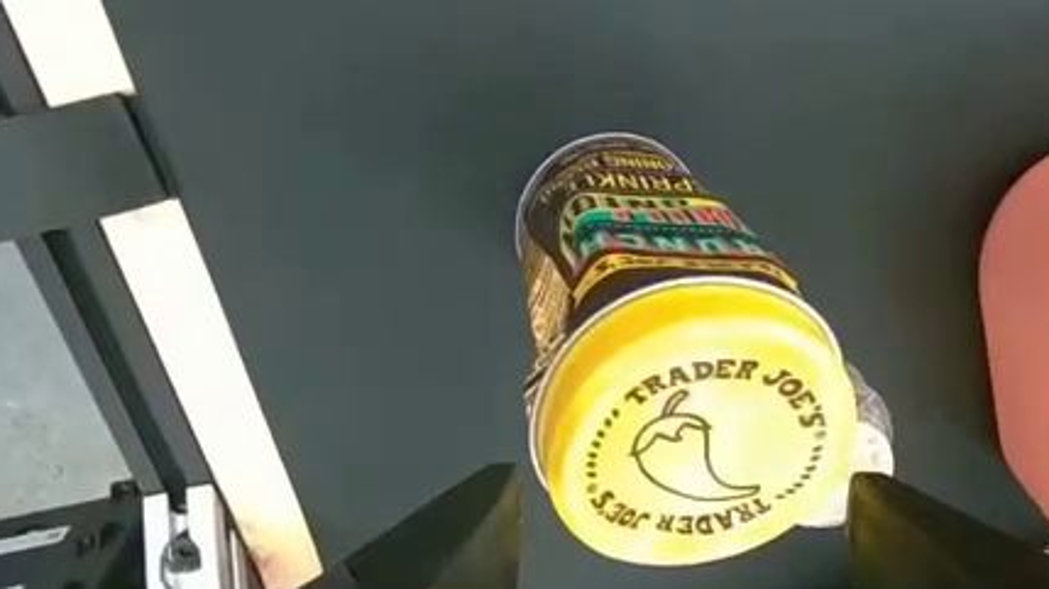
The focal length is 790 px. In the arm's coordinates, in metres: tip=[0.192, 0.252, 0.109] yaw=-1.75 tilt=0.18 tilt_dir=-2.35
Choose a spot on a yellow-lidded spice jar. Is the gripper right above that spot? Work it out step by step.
Yellow-lidded spice jar: at (685, 453)
Where the gripper would land: (676, 452)
Offset right in the picture: about 0.001 m
Offset up in the picture: about -0.001 m
Picture right, in the arm's axes = (cos(yaw), sin(yaw)) = (cos(-1.75), sin(-1.75)) = (-0.178, -0.984)
Picture up, in the arm's axes = (-sin(yaw), cos(yaw)) = (0.984, -0.178)
Move = offset right * picture right + offset up * picture up = 0.001 * (-0.178, -0.984) + (-0.001) * (0.984, -0.178) = (-0.001, -0.001) m
Target = tip + move = (0.192, 0.252) + (-0.001, -0.001) = (0.191, 0.251) m
Distance to move = sqrt((-0.001)^2 + (-0.001)^2) = 0.001 m
Lined up (within 0.02 m)? 0.001 < 0.02, so yes
